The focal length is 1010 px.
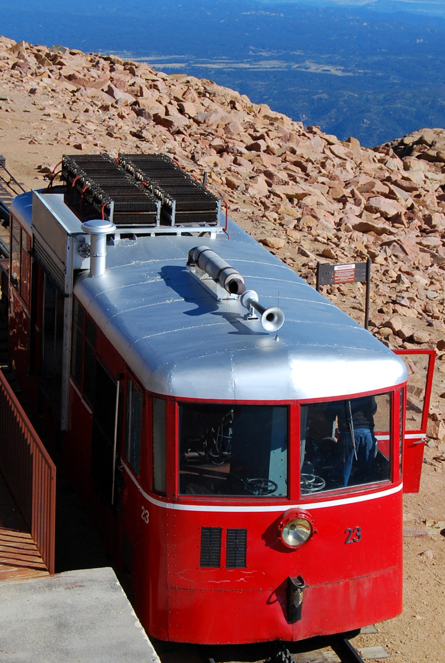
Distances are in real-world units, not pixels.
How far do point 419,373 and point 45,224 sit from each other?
819cm

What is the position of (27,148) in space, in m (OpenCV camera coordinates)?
(-5.47, -5.13, 28.48)

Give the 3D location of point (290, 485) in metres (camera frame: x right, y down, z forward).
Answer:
(0.53, 1.19, 7.77)

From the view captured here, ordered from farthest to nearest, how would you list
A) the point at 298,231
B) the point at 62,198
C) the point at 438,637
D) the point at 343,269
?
the point at 298,231 > the point at 343,269 > the point at 62,198 > the point at 438,637

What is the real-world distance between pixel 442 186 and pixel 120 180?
24352 mm

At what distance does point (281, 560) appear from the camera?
7914 mm

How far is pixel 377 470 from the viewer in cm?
822

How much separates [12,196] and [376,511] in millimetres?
17418

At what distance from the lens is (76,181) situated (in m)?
11.5

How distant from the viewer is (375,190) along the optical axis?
98.9 ft

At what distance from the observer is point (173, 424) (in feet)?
25.2

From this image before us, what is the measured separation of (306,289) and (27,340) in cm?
395

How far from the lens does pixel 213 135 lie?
3264 centimetres

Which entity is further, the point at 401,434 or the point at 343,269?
the point at 343,269

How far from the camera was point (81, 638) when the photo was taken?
7.20 metres

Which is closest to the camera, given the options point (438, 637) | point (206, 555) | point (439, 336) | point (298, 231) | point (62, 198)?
point (206, 555)

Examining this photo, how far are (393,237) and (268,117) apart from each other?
526 inches

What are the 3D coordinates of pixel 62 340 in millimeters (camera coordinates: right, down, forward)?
(-1731, 101, 10894)

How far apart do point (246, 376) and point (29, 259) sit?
5.08 meters

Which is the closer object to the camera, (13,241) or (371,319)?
(13,241)

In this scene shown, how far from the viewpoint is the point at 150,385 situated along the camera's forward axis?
7778 millimetres

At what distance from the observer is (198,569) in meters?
7.87

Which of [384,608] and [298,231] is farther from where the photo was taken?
[298,231]
